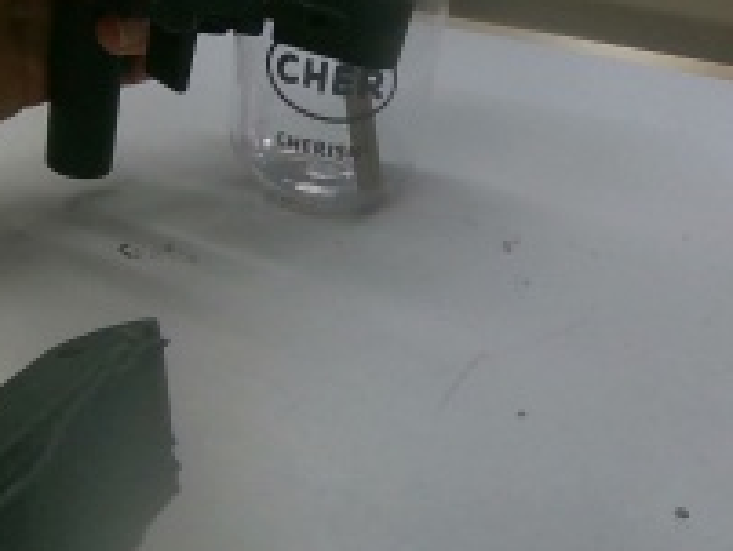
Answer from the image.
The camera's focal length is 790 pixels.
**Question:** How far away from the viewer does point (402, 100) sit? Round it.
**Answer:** 28 centimeters.

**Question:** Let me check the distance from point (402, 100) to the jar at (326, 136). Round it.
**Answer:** 3 centimeters.

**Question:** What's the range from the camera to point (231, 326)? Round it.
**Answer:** 24 centimeters.

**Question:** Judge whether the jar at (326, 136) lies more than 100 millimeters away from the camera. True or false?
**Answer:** True.

